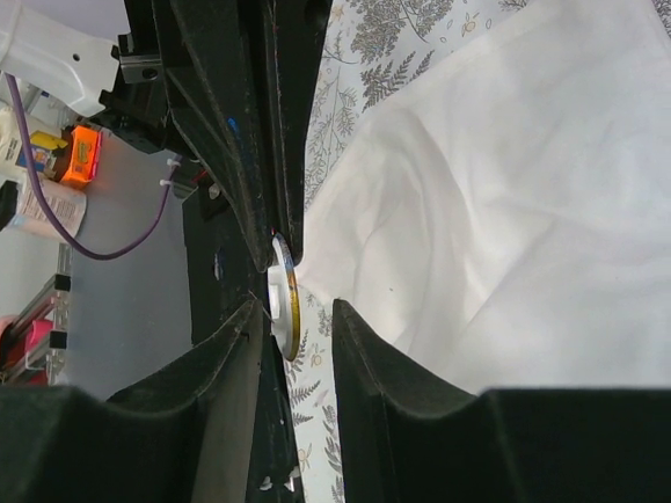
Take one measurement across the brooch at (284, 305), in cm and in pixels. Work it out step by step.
Actual span ~ 4.1 cm
Edges: (278, 233), (289, 360)
Span in the image = sqrt((289 - 278)**2 + (360 - 233)**2) = 127 px
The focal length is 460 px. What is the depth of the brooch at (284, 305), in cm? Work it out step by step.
Depth = focal length * actual span / span in the image = 460 * 4.1 / 127 = 14.9 cm
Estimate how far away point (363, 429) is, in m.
0.07
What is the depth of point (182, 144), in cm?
51.3
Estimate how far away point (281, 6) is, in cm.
12.7
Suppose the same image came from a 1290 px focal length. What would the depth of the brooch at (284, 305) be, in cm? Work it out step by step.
Depth = focal length * actual span / span in the image = 1290 * 4.1 / 127 = 41.6 cm
